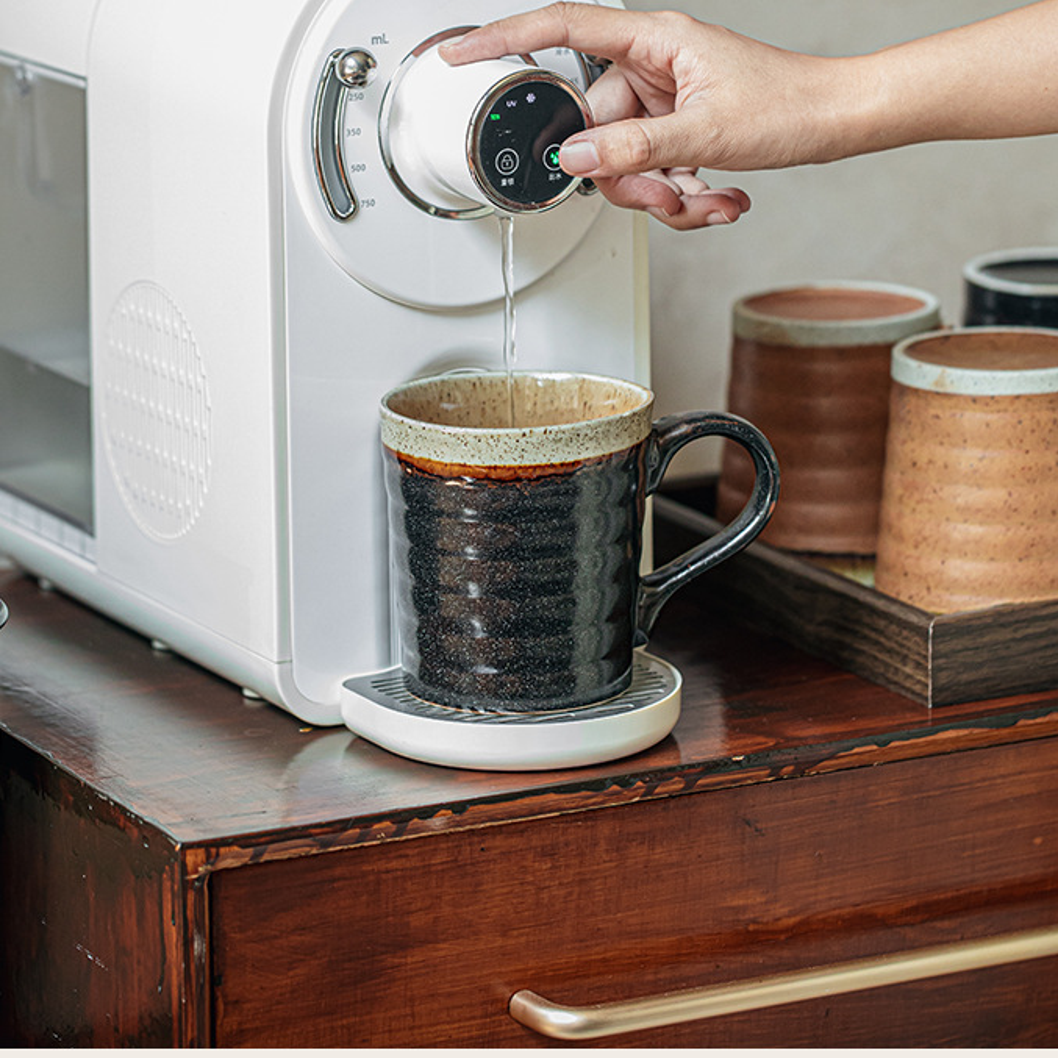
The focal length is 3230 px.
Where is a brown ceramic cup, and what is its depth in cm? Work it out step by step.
Pixel: (818, 405)
Endpoints: (802, 549), (835, 282)
Size in the image = sqrt((835 - 802)^2 + (549 - 282)^2) = 269 px
Real size: about 10.4 cm
Distance = focal length * real size / size in the image = 3230 * 10.4 / 269 = 124.9 cm
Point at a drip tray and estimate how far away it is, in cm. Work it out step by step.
Pixel: (514, 733)
Endpoints: (350, 727), (677, 718)
Size in the image = sqrt((677 - 350)^2 + (727 - 718)^2) = 327 px
Real size: about 10.7 cm
Distance = focal length * real size / size in the image = 3230 * 10.7 / 327 = 105.7 cm
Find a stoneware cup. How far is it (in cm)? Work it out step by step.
Pixel: (538, 532)
Endpoints: (413, 691), (646, 388)
Size in the image = sqrt((646 - 413)^2 + (691 - 388)^2) = 382 px
Real size: about 12.5 cm
Distance = focal length * real size / size in the image = 3230 * 12.5 / 382 = 105.7 cm
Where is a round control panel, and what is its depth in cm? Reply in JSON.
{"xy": [428, 110], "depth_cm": 106.5}
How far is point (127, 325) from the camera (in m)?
1.167
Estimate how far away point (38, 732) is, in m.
1.106
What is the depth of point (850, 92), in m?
1.100
